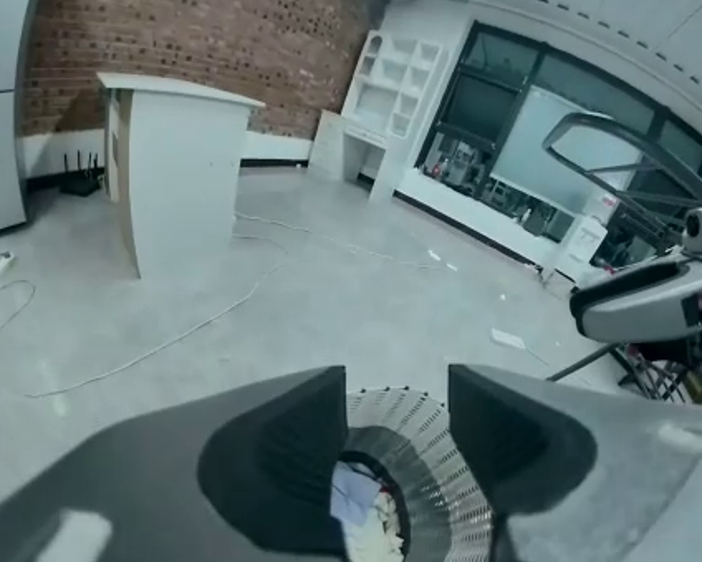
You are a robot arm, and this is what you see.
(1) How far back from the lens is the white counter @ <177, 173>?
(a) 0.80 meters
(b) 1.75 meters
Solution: (a) 0.80 meters
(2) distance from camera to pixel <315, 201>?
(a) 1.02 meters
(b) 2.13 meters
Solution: (b) 2.13 meters
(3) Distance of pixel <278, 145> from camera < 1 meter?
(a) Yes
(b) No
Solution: (b) No
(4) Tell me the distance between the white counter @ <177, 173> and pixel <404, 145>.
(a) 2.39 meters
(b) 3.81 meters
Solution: (a) 2.39 meters
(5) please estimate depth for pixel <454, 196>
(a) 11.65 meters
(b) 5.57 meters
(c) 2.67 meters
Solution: (c) 2.67 meters
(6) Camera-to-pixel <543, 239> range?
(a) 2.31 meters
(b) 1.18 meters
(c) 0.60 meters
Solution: (a) 2.31 meters
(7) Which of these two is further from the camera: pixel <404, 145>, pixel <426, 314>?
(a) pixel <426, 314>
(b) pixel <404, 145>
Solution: (b) pixel <404, 145>
